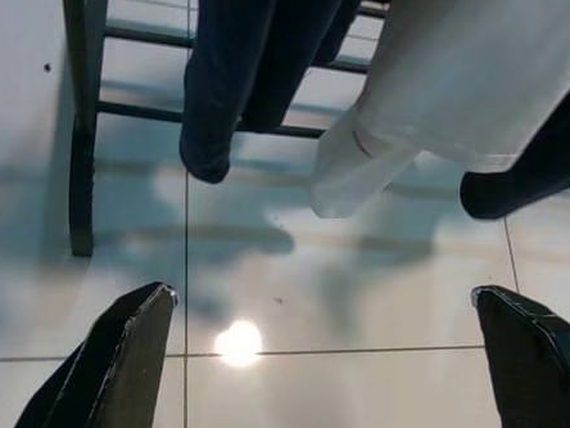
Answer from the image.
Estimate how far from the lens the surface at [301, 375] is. Approx. 0.705 meters
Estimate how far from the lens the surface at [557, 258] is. Approx. 0.911 meters
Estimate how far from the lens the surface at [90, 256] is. Approx. 0.680 meters
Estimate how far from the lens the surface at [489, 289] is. Approx. 0.118 meters
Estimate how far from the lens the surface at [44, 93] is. Approx. 0.744 meters
